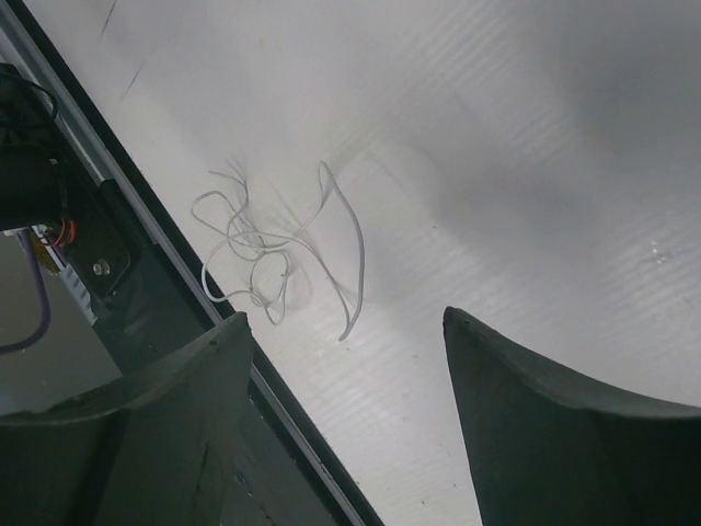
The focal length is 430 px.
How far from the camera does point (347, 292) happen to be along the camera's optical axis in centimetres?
25.2

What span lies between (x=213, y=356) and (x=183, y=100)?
0.221m

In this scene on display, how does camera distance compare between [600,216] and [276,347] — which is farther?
[276,347]

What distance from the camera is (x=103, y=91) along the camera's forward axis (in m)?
0.304

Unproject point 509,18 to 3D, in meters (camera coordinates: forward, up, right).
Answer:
(0.176, 0.104, 0.066)

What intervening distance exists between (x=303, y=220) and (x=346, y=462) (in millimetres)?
168

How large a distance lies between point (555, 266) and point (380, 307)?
9.4cm

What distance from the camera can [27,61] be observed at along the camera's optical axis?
0.332 metres

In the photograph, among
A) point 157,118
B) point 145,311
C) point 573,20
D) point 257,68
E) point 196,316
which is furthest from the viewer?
point 145,311

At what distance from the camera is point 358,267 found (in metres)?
0.244

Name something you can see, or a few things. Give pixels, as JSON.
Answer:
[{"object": "white cable", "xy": [271, 248]}]

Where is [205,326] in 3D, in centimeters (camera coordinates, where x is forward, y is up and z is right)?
(32.1, -4.3, -11.0)

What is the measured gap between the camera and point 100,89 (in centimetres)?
30.5

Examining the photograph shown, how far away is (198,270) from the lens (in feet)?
1.020

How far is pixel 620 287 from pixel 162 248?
29.7 cm

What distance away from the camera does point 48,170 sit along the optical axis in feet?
1.070

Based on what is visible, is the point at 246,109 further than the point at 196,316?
No

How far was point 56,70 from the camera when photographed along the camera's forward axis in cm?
32.4
